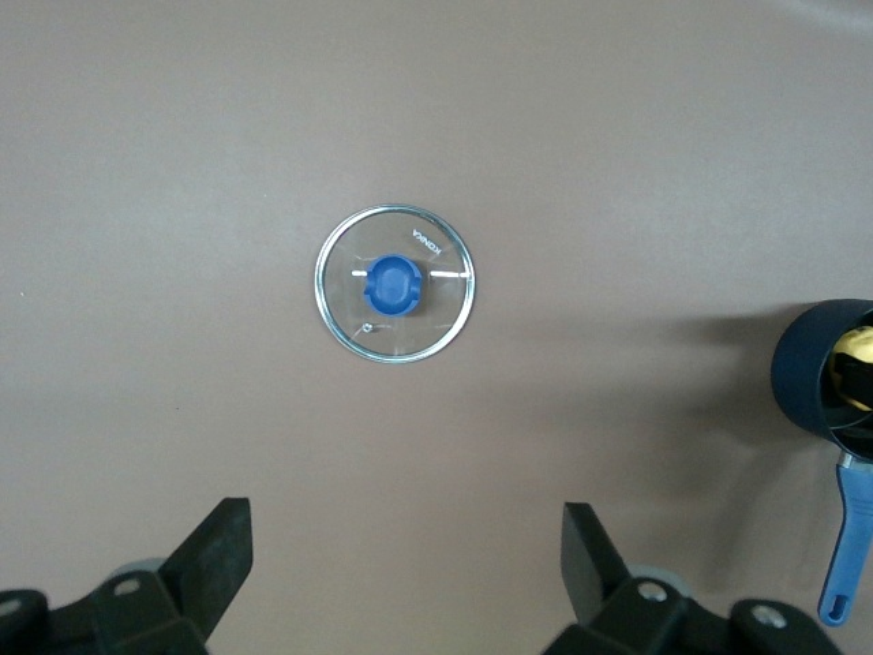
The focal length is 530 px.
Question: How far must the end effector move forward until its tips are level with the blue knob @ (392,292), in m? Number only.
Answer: 0.365

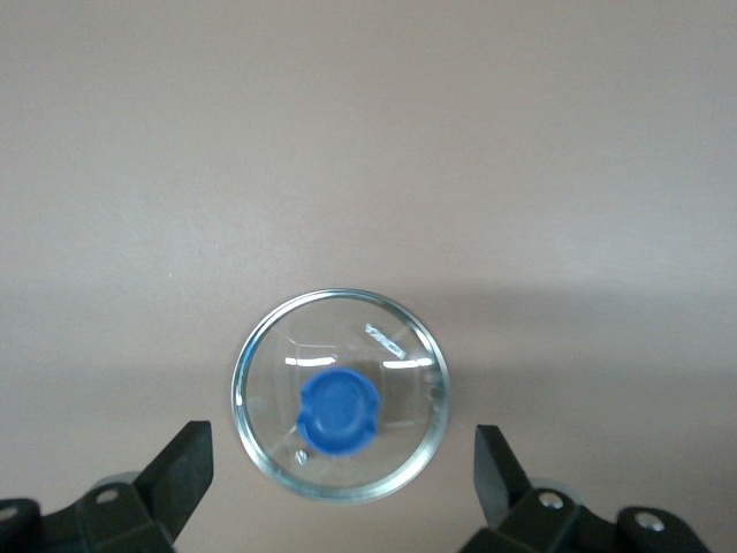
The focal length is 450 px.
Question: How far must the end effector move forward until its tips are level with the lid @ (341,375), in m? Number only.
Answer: 0.144

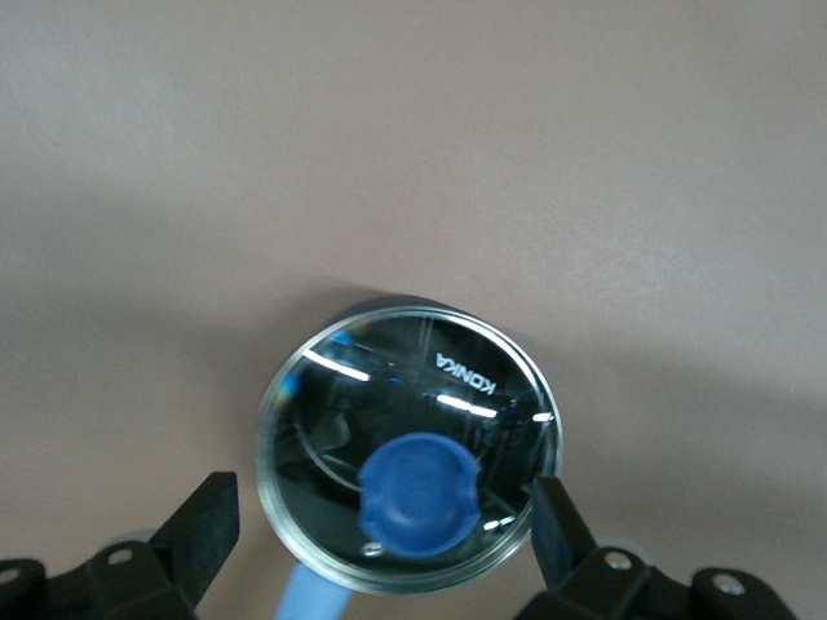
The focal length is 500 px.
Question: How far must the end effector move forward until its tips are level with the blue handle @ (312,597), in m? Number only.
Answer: 0.119

